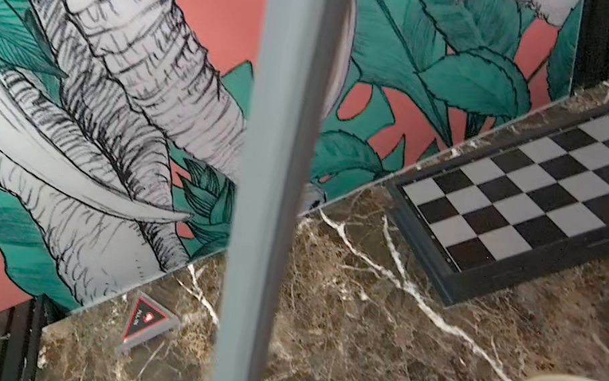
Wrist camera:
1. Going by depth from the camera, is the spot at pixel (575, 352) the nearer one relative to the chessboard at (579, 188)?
Yep.
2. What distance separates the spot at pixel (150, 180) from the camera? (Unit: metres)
0.489 m.
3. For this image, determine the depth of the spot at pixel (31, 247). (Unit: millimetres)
477 mm.
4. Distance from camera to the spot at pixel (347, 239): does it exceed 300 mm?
Yep.
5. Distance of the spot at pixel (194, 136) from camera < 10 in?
Nope.
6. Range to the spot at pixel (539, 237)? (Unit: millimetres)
401 mm.
